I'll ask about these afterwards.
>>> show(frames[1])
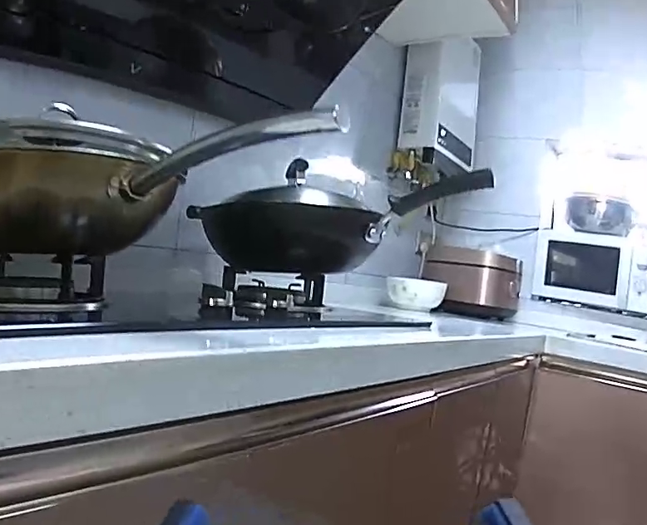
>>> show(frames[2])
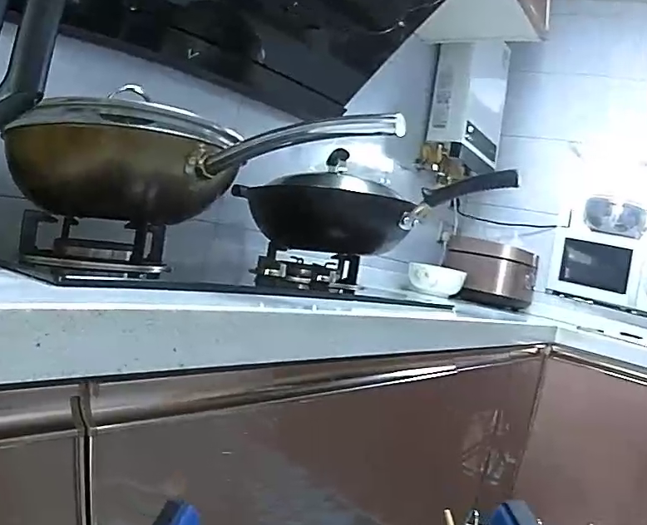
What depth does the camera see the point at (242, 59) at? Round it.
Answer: 96 cm
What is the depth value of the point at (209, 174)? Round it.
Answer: 55 cm
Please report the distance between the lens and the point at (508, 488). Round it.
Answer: 115 cm
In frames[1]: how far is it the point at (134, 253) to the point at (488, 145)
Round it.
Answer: 140 cm
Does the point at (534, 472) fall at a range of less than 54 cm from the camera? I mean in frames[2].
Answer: No
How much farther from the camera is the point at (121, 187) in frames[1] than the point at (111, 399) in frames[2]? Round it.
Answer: 16 cm
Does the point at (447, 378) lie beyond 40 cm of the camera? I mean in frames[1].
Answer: Yes
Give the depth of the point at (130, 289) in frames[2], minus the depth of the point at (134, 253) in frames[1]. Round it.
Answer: -53 cm
